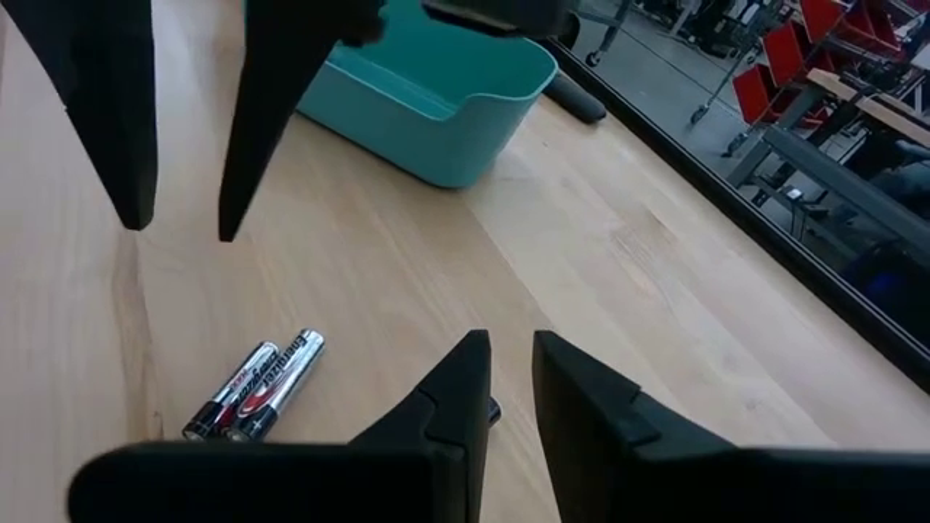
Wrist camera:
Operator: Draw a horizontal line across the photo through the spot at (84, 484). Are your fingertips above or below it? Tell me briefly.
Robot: In the photo, the fingertips are above the spot at (84, 484).
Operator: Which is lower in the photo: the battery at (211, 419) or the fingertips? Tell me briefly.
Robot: The battery at (211, 419) is lower in the photo.
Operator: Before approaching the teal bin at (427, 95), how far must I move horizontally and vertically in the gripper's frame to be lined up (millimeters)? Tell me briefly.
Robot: Shift 46 mm left and 50 mm up.
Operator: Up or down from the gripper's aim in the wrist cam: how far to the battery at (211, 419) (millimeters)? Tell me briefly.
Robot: 52 mm down relative to the gripper axis.
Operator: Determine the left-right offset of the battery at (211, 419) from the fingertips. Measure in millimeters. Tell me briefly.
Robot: Roughly 100 mm left.
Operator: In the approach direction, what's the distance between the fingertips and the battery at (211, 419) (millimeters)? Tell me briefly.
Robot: Around 37 mm to go.
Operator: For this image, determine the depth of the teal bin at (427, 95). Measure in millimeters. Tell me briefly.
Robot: I'd estimate 404 mm.
